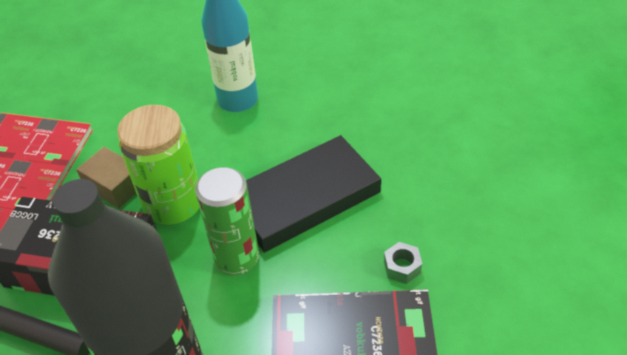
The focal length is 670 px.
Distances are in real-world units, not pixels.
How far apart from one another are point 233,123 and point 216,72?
77 millimetres

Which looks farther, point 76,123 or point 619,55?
point 619,55

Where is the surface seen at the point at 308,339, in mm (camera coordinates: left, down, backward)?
(5, 170, -707)

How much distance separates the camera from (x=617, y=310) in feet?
2.386

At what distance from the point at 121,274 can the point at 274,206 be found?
13.28 inches

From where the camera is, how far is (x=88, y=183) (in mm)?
463

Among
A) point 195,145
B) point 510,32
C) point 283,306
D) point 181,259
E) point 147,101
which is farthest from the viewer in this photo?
point 510,32

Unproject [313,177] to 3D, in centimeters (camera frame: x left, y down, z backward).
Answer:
(0.0, 0.0, -83.4)

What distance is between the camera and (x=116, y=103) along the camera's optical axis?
0.979 meters

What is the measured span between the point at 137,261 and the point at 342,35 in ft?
2.179

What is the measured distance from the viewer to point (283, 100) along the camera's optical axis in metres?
0.970

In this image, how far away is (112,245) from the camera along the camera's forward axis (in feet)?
1.559

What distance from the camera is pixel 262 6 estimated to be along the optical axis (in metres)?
1.124

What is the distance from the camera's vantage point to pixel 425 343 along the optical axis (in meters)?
0.699

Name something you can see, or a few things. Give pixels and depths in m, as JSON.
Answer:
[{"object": "jar", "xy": [160, 163], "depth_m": 0.741}, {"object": "box", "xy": [109, 177], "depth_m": 0.836}, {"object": "book", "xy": [35, 157], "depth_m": 0.899}, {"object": "can", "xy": [228, 220], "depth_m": 0.696}]

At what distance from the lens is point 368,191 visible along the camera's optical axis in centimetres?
83.3

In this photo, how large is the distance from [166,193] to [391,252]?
26.7 cm

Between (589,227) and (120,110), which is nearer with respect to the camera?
(589,227)
